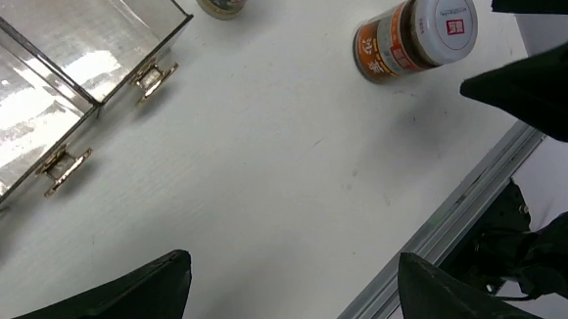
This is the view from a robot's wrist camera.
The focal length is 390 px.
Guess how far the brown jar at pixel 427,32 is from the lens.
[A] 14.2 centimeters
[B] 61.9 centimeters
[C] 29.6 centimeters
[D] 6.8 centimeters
[C]

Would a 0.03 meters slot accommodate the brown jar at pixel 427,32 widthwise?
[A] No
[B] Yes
[A]

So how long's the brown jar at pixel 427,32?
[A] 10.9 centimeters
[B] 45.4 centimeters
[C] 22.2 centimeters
[A]

